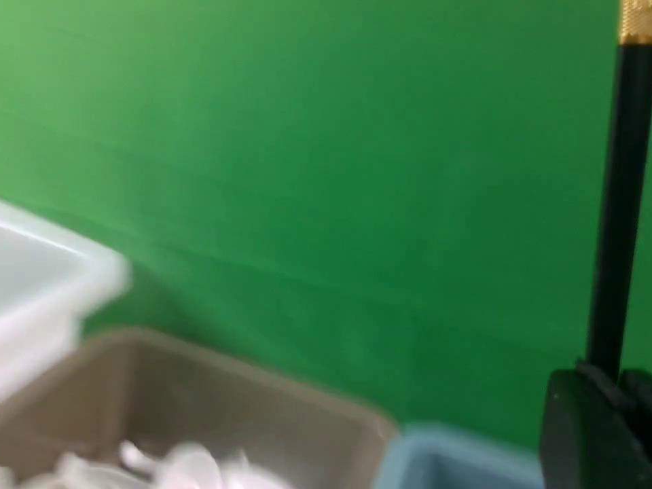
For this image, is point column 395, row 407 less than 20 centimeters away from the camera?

no

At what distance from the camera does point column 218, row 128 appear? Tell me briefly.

It's about 39 centimeters away.

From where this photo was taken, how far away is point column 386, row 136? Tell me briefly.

Roughly 35 centimeters from the viewpoint.

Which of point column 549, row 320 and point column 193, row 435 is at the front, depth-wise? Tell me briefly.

Point column 549, row 320 sits closer.

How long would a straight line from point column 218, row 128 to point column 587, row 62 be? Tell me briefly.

About 22 centimeters.

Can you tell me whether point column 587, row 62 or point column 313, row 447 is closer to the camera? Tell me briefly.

Point column 587, row 62, I think.

